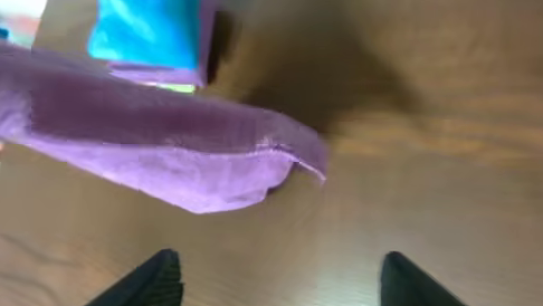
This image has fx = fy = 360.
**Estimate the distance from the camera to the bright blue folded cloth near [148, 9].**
Its depth is about 39.8 cm.

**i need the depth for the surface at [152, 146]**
20.7 cm from the camera.

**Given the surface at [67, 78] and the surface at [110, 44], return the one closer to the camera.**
Pretty sure it's the surface at [67, 78].

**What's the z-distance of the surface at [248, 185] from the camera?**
The camera is 31.8 cm from the surface at [248, 185].

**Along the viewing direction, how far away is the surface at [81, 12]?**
The depth is 72.9 cm.

